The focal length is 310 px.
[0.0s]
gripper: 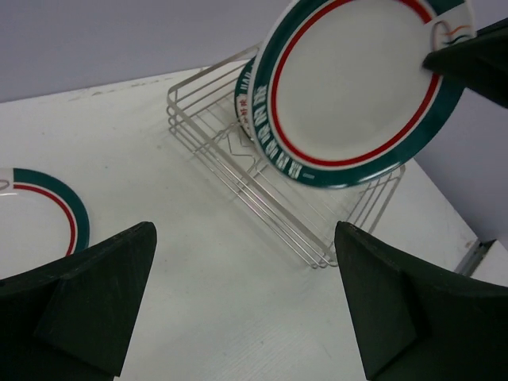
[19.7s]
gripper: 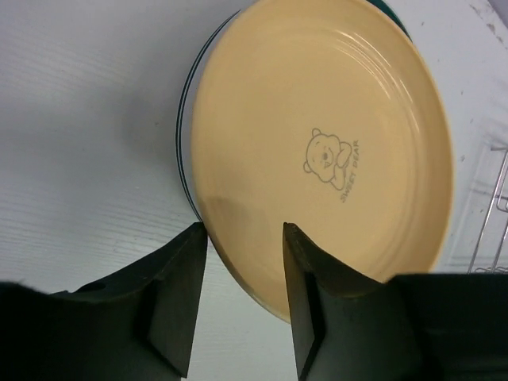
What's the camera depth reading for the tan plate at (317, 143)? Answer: 19.7 cm
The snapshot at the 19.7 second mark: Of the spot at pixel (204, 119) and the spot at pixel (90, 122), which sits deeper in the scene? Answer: The spot at pixel (90, 122)
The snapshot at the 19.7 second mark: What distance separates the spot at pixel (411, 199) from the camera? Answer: 23.1 cm
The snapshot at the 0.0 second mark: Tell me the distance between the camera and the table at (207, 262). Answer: 49.3 cm
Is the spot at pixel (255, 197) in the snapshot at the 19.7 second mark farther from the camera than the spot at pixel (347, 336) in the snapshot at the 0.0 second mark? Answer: No
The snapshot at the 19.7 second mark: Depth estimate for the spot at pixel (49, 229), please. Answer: 18.8 cm
